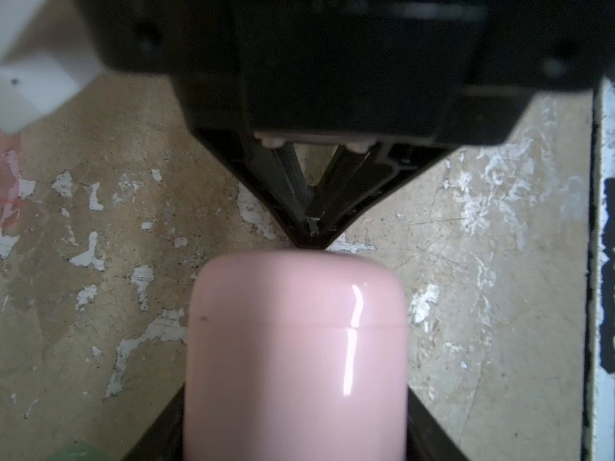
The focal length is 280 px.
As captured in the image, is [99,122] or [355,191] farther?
[99,122]

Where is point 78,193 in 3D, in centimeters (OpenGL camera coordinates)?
(-13.5, 2.0, -15.6)

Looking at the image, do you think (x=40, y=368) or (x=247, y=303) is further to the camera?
(x=40, y=368)

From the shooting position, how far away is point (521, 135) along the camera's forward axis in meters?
0.14

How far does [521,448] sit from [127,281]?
0.680 feet

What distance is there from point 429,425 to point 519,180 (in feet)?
0.41

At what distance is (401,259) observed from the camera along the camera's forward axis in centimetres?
14.0

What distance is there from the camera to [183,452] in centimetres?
6.1

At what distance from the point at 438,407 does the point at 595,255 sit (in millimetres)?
99

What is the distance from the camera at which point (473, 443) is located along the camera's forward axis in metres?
0.13

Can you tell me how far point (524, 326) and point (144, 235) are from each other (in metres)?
0.20

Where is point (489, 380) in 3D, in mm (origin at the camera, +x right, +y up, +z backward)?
(84, -65, -133)

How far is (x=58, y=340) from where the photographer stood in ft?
0.49

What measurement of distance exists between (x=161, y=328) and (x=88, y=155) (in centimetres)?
10.6

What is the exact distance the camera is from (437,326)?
0.14 m

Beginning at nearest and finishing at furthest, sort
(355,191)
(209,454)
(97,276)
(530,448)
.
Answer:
(209,454) → (355,191) → (530,448) → (97,276)

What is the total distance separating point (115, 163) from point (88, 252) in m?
0.05

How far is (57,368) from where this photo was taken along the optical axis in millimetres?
149

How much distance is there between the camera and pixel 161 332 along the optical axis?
0.480ft

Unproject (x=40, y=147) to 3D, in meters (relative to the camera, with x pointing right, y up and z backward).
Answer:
(-0.163, 0.047, -0.161)

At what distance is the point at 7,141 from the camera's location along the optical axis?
163 millimetres

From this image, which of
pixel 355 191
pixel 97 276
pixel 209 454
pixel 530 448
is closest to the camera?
pixel 209 454

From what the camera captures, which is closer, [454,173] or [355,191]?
[355,191]
